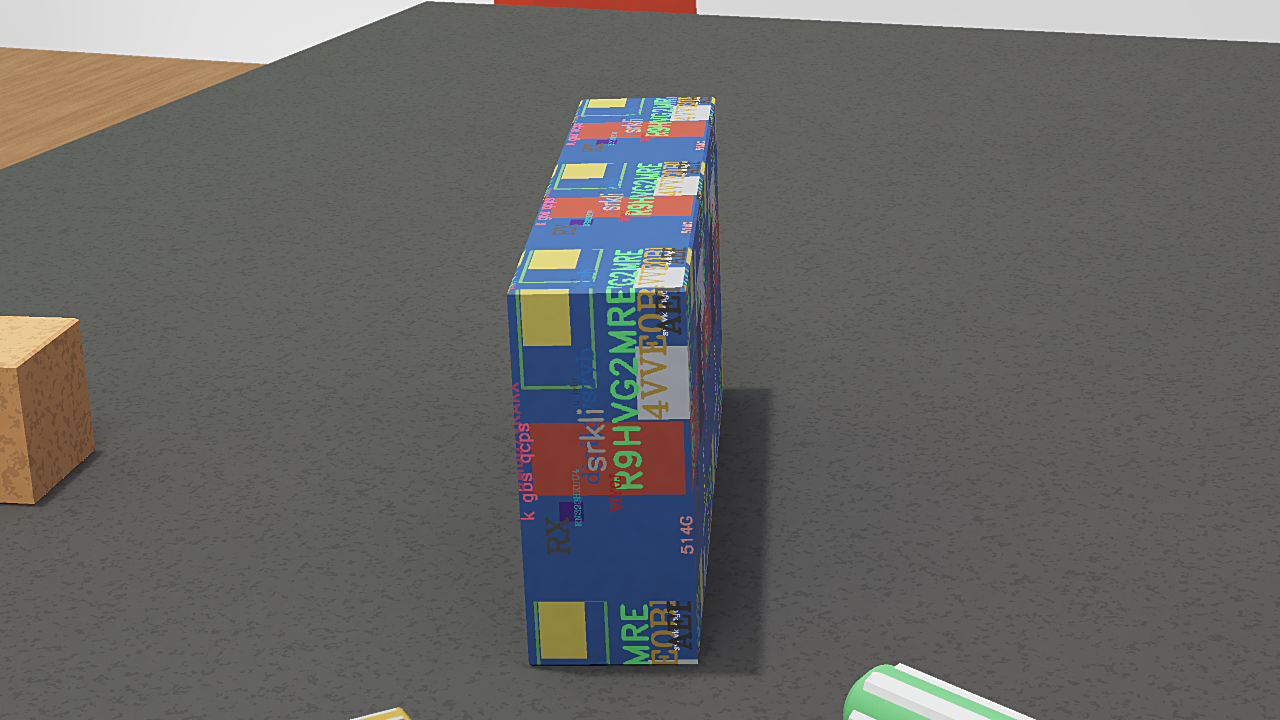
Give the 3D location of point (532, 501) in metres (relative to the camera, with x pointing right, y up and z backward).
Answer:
(-0.024, -0.031, -0.514)

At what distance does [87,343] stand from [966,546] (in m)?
0.315

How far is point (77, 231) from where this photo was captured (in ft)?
2.878

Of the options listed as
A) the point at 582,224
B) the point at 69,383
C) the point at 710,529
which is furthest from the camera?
the point at 69,383

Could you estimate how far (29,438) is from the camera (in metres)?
0.622

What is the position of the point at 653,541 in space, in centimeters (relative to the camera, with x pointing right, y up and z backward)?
(0.3, -4.0, -51.5)

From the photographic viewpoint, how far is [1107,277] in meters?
0.778

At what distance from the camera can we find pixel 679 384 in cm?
50.2

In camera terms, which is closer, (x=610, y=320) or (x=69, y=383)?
(x=610, y=320)

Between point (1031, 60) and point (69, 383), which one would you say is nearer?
point (69, 383)

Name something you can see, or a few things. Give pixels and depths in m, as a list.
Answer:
- box (620, 386): 0.503 m

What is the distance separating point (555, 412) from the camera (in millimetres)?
506

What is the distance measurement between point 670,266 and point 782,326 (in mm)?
237

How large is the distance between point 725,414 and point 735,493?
0.058 meters

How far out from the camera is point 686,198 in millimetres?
560

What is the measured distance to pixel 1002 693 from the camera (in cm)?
50.8

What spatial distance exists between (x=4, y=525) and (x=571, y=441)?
0.617ft

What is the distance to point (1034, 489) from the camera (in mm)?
612
